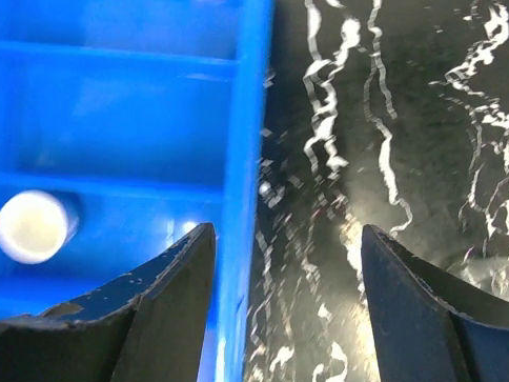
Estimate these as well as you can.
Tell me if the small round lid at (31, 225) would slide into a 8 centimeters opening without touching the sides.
yep

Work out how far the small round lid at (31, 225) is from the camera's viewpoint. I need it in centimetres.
27.8 centimeters.

